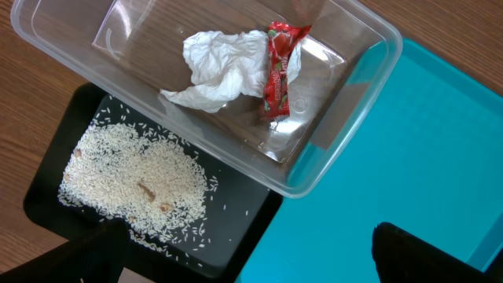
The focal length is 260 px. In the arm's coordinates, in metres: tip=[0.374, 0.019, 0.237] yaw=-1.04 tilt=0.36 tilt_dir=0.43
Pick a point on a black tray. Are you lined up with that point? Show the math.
Black tray: at (241, 193)
Where the gripper would land: (245, 161)
Offset right in the picture ≈ -0.004 m
Offset up in the picture ≈ -0.059 m
Picture right, in the arm's axes = (cos(yaw), sin(yaw)) = (cos(-1.04), sin(-1.04)) = (0.506, -0.862)
Picture up, in the arm's axes = (-sin(yaw), cos(yaw)) = (0.862, 0.506)
Move = offset right × picture right + offset up × picture up = -0.004 × (0.506, -0.862) + (-0.059) × (0.862, 0.506) = (-0.053, -0.026) m
Target = tip + move = (0.374, 0.019) + (-0.053, -0.026) = (0.321, -0.007) m
Distance to move = √((-0.053)² + (-0.026)²) = 0.059 m
Lined up (within 0.02 m)? 0.059 ≥ 0.02, so no
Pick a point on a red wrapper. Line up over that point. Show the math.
Red wrapper: at (287, 34)
Where the gripper would land: (245, 161)
Offset right in the picture ≈ 0.048 m
Offset up in the picture ≈ 0.140 m
Picture right, in the arm's axes = (cos(yaw), sin(yaw)) = (cos(-1.04), sin(-1.04)) = (0.506, -0.862)
Picture up, in the arm's axes = (-sin(yaw), cos(yaw)) = (0.862, 0.506)
Move = offset right × picture right + offset up × picture up = 0.048 × (0.506, -0.862) + 0.140 × (0.862, 0.506) = (0.145, 0.029) m
Target = tip + move = (0.374, 0.019) + (0.145, 0.029) = (0.519, 0.048) m
Distance to move = √(0.145² + 0.029²) = 0.148 m
Lined up before the move (within 0.02 m)? 0.148 ≥ 0.02, so no
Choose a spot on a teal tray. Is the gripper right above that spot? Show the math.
Teal tray: at (413, 177)
Where the gripper would land: (245, 161)
Offset right in the picture ≈ 0.229 m
Offset up in the picture ≈ -0.036 m
Picture right, in the arm's axes = (cos(yaw), sin(yaw)) = (cos(-1.04), sin(-1.04)) = (0.506, -0.862)
Picture up, in the arm's axes = (-sin(yaw), cos(yaw)) = (0.862, 0.506)
Move = offset right × picture right + offset up × picture up = 0.229 × (0.506, -0.862) + (-0.036) × (0.862, 0.506) = (0.085, -0.216) m
Target = tip + move = (0.374, 0.019) + (0.085, -0.216) = (0.459, -0.197) m
Distance to move = √(0.085² + (-0.216)²) = 0.232 m
Lined up (within 0.02 m)? 0.232 ≥ 0.02, so no
